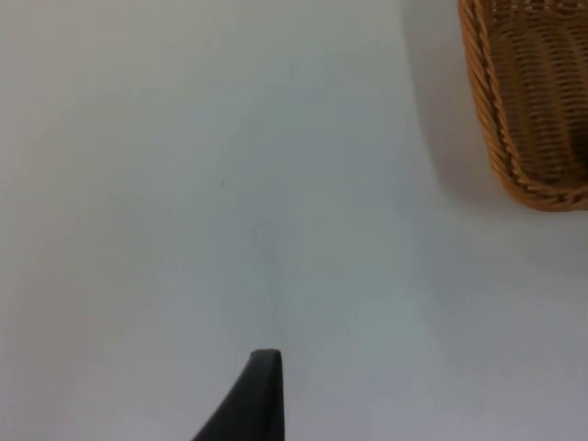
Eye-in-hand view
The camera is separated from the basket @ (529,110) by 16 inches.
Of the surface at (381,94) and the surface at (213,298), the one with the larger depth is the surface at (381,94).
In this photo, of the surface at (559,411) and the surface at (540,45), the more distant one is the surface at (540,45).
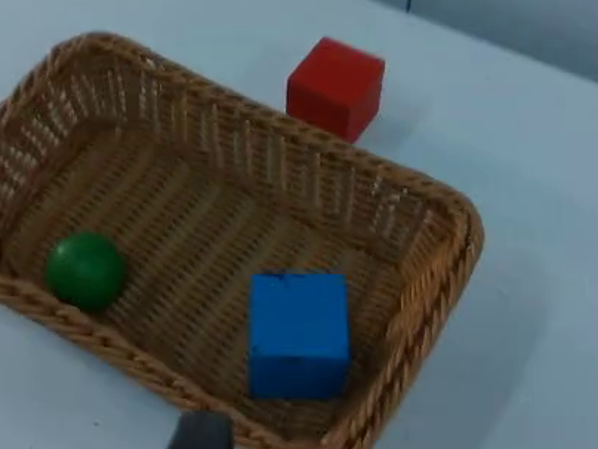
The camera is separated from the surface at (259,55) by 27 inches.
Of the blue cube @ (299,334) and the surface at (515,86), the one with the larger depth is the surface at (515,86).
